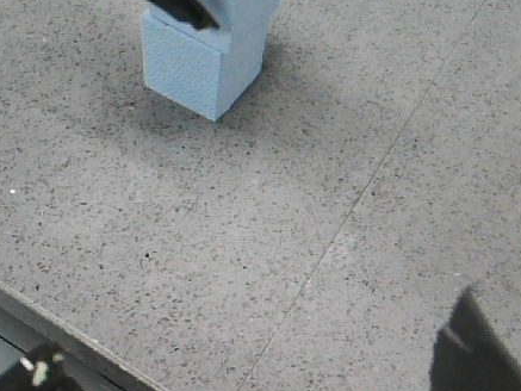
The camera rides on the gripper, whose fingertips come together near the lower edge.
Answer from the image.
> remaining TCP advance to the blue block at (202, 69)?
28.0 cm.
> What's the left-right separation from the fingertips to the blue block at (202, 69)?
Left: 2.9 cm.
> How far is the blue block at (202, 69) from the tool's pointing line, up or down, in the wrist camera image?
Up: 3.0 cm.
